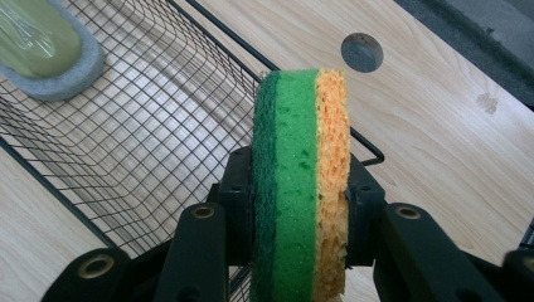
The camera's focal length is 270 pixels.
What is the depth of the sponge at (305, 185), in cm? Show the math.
Actual size ~ 2.5 cm
Opposite edges: (254, 185), (345, 186)
Size in pixels = sqrt((345 - 254)**2 + (186 - 185)**2) = 91 px
Distance = focal length * actual size / size in pixels = 270 * 2.5 / 91 = 7.4 cm
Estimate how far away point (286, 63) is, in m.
0.288
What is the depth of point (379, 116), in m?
0.287
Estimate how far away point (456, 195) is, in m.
0.279
